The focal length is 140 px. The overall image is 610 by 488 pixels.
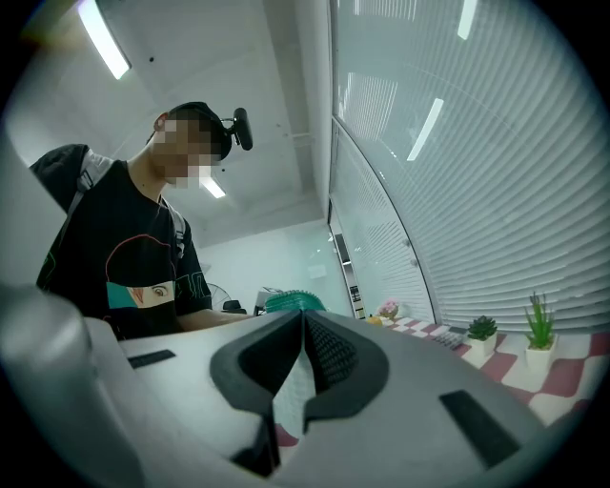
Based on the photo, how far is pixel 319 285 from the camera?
2.457 meters

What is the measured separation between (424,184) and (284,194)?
10.223 ft

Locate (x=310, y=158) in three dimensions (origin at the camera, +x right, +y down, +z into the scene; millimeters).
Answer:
(82, -1594, 2549)

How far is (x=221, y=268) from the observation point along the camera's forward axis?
275.0 cm

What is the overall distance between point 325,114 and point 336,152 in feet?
1.327

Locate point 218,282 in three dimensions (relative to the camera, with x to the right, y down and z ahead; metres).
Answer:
(-1.794, 0.845, 2.649)

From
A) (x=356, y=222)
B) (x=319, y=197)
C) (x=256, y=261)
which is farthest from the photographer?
(x=319, y=197)

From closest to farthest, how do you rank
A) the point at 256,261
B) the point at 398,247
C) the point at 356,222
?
the point at 398,247
the point at 356,222
the point at 256,261

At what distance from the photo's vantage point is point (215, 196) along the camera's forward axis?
223.7cm

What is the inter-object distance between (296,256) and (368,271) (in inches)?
65.07

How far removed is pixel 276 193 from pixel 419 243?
305.1 cm

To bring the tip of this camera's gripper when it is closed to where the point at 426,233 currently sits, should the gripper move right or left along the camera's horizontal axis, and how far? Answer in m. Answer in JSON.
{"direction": "right", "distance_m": 0.490}

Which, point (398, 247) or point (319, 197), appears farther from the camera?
point (319, 197)

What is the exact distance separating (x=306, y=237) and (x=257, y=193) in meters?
1.467

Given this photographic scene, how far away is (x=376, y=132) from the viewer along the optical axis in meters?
0.600

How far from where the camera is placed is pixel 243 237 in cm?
295.2

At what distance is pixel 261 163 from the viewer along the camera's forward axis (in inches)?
92.81

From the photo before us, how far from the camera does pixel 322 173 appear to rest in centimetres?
211.7

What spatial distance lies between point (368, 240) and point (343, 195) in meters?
0.640

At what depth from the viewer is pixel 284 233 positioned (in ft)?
9.555

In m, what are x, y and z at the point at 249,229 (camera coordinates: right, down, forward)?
(-1.235, -0.269, 3.014)

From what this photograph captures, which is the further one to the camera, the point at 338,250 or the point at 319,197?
the point at 319,197

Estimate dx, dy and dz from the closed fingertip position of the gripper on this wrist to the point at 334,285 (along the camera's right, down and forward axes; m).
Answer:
(0.499, 0.717, 2.337)

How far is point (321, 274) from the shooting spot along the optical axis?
8.310 feet

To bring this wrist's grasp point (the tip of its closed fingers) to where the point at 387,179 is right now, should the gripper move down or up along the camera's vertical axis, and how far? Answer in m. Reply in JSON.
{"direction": "up", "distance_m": 0.377}

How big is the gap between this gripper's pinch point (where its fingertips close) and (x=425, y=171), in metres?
0.613

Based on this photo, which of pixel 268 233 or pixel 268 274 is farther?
pixel 268 233
